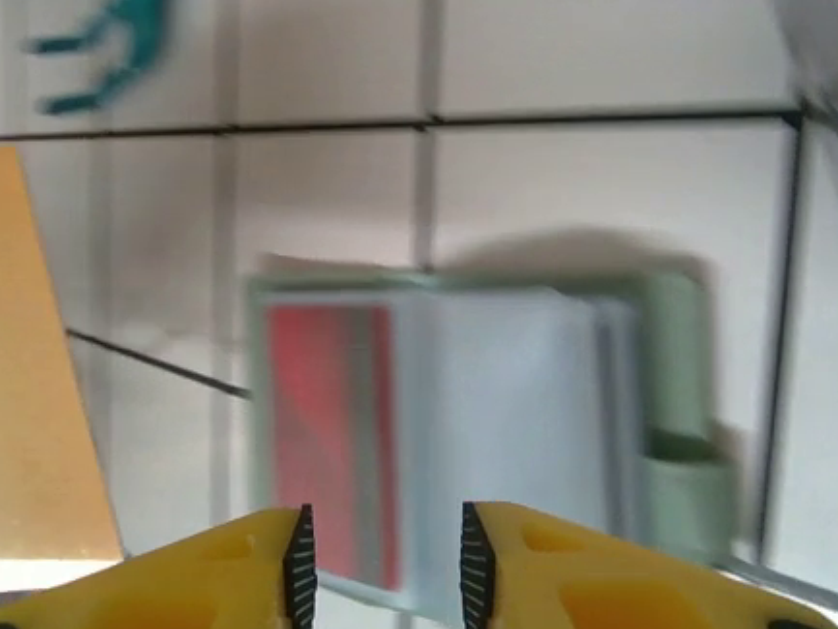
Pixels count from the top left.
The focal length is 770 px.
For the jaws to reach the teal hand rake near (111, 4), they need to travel 12.0 centimetres to the left, 2.4 centimetres up and 28.9 centimetres forward.
